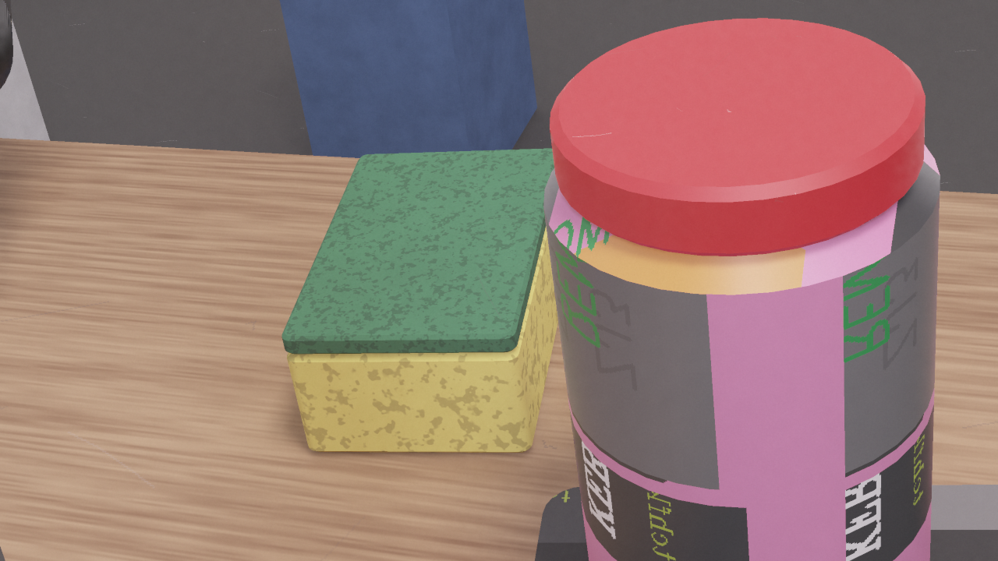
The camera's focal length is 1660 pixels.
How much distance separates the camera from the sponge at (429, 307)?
44.2 cm
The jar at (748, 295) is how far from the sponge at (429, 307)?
15.2 cm
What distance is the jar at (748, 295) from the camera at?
30.4 cm
